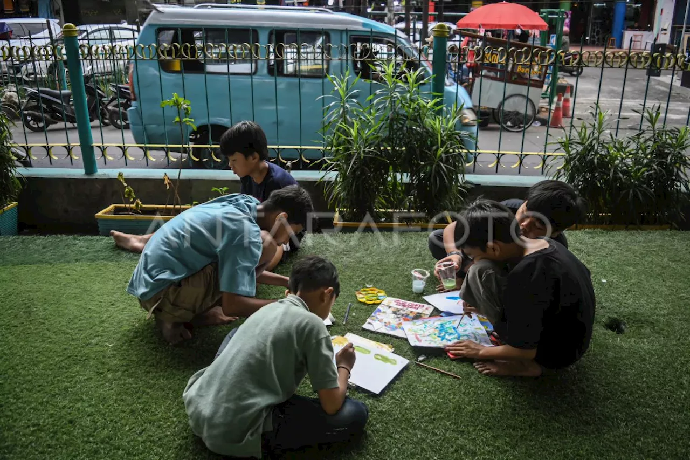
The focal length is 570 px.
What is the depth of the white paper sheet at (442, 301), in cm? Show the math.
Edges: (422, 297), (459, 292)
True span across the line of sight ≈ 21.2 cm
Apparent span = √((459 - 422)² + (297 - 292)²) = 37 px
Depth = focal length · true span / apparent span = 570 · 21.2 / 37 = 326.6 cm
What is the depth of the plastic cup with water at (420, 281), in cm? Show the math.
Edges: (420, 268), (420, 293)
True span across the line of sight ≈ 14.9 cm
Apparent span = 293 - 268 = 25 px
Depth = focal length · true span / apparent span = 570 · 14.9 / 25 = 339.7 cm
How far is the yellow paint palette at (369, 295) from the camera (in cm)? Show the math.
Edges: (355, 295), (386, 295)
True span across the line of sight ≈ 18.0 cm
Apparent span = 386 - 355 = 31 px
Depth = focal length · true span / apparent span = 570 · 18.0 / 31 = 331.0 cm
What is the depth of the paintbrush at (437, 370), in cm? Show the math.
Edges: (415, 360), (461, 378)
True span across the line of sight ≈ 22.5 cm
Apparent span = √((461 - 415)² + (378 - 360)²) = 49 px
Depth = focal length · true span / apparent span = 570 · 22.5 / 49 = 261.7 cm
